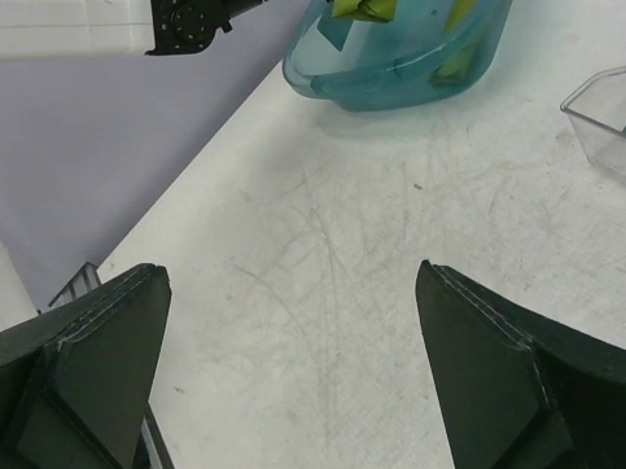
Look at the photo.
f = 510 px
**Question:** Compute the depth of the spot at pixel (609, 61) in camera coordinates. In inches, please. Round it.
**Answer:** Its depth is about 17 inches.

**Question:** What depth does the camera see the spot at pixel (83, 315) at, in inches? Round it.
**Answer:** Its depth is about 4 inches.

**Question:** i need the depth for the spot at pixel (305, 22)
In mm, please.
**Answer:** It's about 613 millimeters away.

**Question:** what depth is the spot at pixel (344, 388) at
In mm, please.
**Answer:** The depth is 419 millimeters.

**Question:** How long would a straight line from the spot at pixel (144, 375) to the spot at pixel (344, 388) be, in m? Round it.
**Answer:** I'd say 0.31 meters.

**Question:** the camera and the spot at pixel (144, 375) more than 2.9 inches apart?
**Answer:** Yes.

